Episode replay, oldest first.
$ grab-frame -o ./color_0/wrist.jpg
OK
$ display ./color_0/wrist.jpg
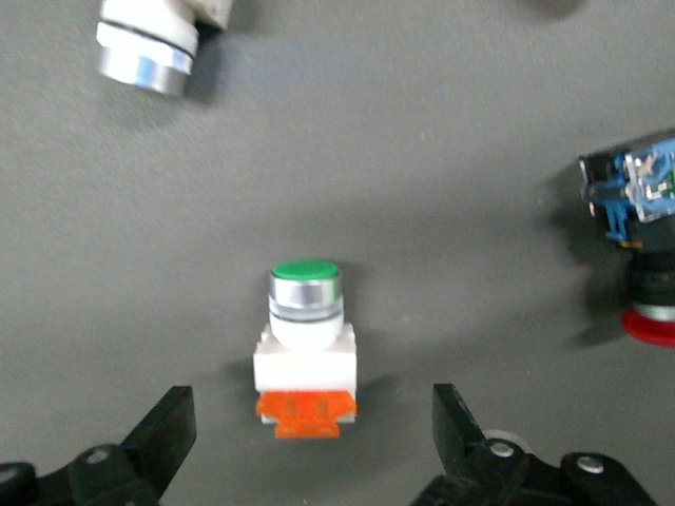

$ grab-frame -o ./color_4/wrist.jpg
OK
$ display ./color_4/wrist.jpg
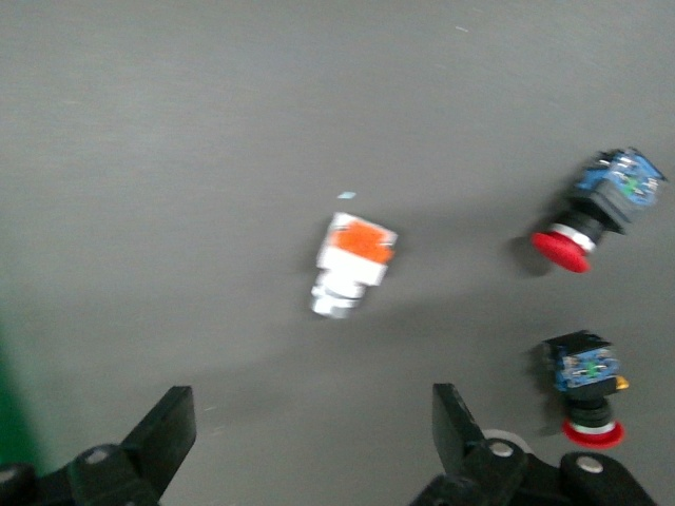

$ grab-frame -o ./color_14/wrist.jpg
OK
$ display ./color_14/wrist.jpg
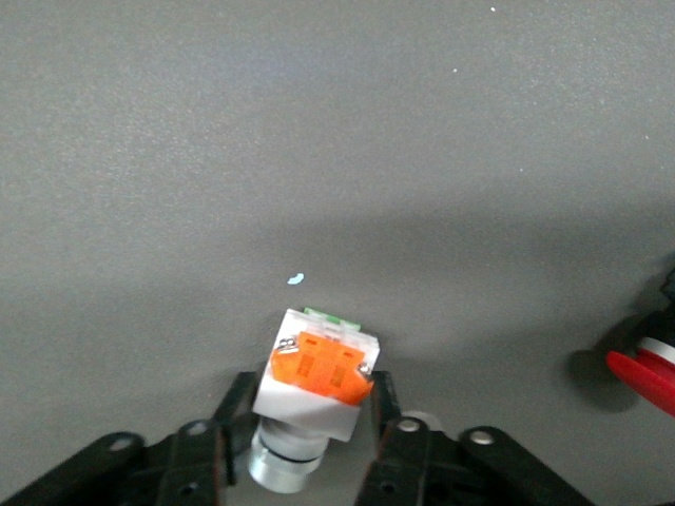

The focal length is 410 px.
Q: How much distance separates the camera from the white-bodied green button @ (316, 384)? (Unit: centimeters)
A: 14.5 cm
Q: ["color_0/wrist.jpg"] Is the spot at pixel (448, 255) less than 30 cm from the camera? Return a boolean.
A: True
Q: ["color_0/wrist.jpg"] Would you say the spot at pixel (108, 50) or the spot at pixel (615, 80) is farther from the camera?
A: The spot at pixel (615, 80)
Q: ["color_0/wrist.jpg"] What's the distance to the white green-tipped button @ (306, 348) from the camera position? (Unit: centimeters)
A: 14.9 cm
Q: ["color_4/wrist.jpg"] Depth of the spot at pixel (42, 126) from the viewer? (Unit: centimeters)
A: 25.2 cm
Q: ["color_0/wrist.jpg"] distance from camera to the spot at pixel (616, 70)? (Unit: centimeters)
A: 15.2 cm
